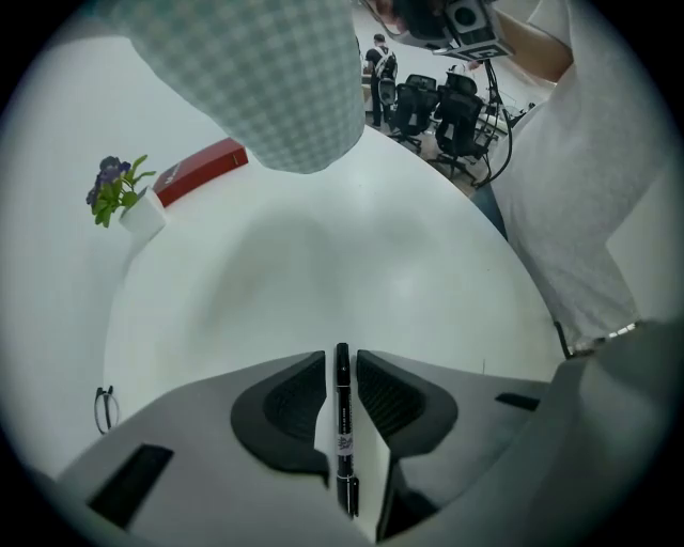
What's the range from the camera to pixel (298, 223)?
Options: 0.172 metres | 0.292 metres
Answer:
0.172 metres
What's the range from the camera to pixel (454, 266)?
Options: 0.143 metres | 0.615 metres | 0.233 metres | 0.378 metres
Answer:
0.143 metres
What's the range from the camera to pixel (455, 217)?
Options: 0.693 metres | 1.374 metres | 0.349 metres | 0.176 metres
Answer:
0.176 metres
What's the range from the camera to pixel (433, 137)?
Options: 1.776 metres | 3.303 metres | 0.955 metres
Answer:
1.776 metres
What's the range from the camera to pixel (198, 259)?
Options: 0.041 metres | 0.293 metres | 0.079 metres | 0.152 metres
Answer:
0.152 metres
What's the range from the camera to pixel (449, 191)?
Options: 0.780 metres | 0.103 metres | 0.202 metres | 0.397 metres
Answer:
0.202 metres
